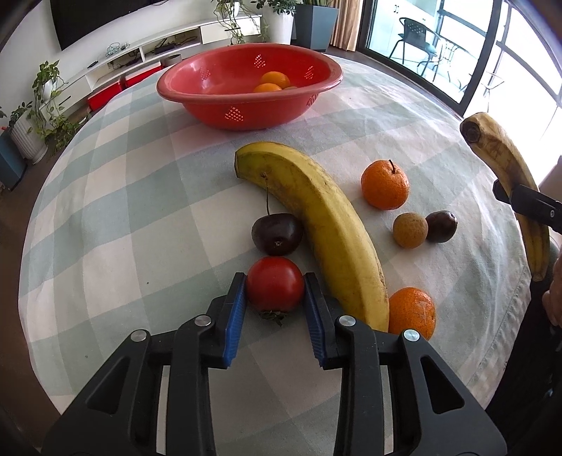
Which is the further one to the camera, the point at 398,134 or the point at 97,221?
the point at 398,134

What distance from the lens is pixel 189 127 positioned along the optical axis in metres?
0.206

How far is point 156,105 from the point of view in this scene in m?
0.241

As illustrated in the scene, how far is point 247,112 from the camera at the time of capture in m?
0.159

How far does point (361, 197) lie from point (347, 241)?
69 millimetres

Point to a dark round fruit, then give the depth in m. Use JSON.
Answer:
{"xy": [441, 226], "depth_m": 0.128}

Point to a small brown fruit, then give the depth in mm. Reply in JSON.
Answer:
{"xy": [409, 230], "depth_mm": 127}

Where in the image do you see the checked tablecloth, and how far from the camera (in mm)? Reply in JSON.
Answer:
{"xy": [123, 210], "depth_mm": 152}

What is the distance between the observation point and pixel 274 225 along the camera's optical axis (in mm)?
123

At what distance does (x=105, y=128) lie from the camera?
22.3cm

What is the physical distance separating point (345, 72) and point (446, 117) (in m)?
0.194

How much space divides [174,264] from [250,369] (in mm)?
82

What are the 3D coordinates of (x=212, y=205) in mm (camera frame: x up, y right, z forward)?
(15, -46, 156)

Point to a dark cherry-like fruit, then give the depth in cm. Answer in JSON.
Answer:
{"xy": [278, 234], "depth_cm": 12.1}

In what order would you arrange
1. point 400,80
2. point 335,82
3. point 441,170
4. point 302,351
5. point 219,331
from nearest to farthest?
point 219,331 < point 302,351 < point 335,82 < point 441,170 < point 400,80

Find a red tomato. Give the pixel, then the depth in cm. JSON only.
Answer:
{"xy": [275, 289], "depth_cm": 10.2}

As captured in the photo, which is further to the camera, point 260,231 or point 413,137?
point 413,137

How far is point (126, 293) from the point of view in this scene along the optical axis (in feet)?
0.393

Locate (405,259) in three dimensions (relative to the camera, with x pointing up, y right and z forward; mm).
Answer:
(-25, 94, 135)

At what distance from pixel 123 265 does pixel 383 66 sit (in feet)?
8.608

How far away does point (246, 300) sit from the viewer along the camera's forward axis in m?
0.110

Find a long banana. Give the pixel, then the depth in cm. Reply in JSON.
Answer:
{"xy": [316, 225], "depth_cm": 12.0}

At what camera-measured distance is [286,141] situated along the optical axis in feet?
0.624
